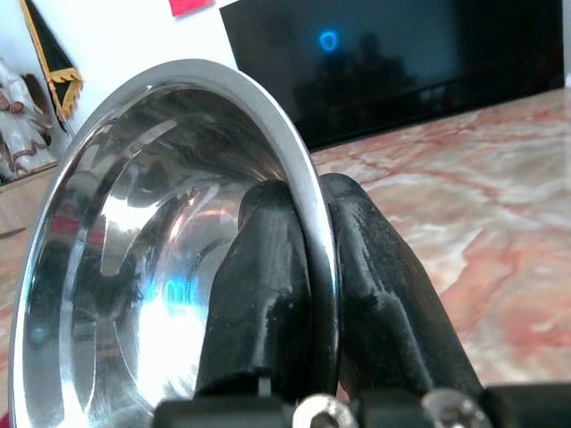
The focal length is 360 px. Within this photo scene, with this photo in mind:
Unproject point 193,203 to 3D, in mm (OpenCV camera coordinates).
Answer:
(-40, -3, 155)

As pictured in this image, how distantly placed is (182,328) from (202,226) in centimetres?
4.4

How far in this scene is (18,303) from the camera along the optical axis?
14.6 cm

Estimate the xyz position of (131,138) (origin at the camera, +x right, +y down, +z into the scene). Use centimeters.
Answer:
(-6.2, -2.9, 14.2)

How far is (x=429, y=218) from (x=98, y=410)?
390 millimetres

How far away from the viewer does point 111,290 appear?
0.524 ft

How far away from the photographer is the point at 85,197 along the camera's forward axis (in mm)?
154

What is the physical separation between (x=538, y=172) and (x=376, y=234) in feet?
1.620

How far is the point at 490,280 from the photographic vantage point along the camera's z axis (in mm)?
287

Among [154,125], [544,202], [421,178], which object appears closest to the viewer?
[154,125]

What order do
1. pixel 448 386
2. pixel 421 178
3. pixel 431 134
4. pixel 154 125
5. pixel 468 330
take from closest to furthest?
pixel 448 386, pixel 154 125, pixel 468 330, pixel 421 178, pixel 431 134

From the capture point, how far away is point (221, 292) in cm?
6.3

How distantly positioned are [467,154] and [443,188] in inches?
6.45

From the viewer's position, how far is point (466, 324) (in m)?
0.252

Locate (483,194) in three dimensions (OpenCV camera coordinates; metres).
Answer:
(0.246, -0.021, 0.446)

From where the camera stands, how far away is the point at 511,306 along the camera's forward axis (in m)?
0.253

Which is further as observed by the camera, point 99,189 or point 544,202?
point 544,202

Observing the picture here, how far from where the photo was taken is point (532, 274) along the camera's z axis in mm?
276

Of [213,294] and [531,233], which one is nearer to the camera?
[213,294]

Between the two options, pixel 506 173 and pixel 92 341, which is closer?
pixel 92 341

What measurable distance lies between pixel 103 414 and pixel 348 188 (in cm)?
13.3

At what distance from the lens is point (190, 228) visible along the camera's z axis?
156mm

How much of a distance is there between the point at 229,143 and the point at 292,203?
6.3 cm
